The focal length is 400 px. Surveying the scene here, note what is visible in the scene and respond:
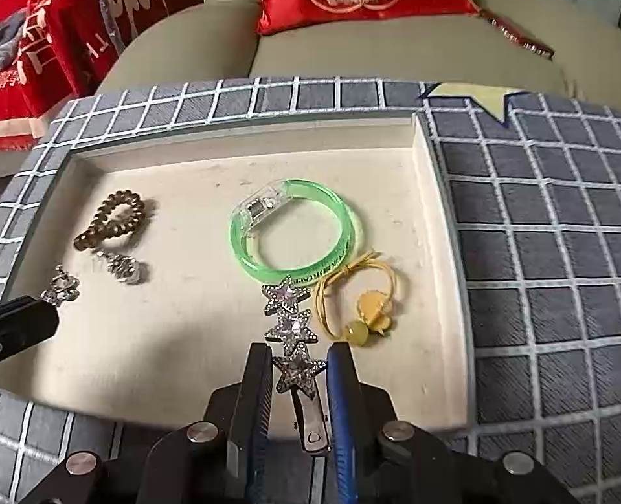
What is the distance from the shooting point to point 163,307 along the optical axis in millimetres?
235

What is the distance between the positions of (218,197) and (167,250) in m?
0.054

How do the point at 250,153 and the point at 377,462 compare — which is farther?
the point at 250,153

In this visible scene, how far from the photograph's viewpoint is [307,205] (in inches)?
10.52

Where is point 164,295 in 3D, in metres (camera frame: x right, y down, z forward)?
(-0.093, 0.027, 0.240)

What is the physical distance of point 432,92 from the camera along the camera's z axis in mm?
332

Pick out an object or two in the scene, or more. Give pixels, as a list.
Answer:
- star hair clip (294, 333)

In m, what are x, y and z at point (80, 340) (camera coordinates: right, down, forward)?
(-0.152, 0.059, 0.228)

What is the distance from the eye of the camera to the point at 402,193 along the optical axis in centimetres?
26.7

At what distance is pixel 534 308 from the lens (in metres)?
0.212

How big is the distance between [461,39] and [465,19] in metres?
0.091

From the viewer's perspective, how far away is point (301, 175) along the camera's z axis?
0.284 meters

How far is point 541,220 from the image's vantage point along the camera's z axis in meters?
0.245

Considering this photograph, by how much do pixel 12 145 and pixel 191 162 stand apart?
0.923 meters

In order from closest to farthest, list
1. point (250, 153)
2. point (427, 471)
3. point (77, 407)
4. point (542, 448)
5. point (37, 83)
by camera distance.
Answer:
point (427, 471) < point (542, 448) < point (77, 407) < point (250, 153) < point (37, 83)

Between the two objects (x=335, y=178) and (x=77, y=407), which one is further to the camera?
(x=335, y=178)

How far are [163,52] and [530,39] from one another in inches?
23.21

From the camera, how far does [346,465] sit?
0.239 ft
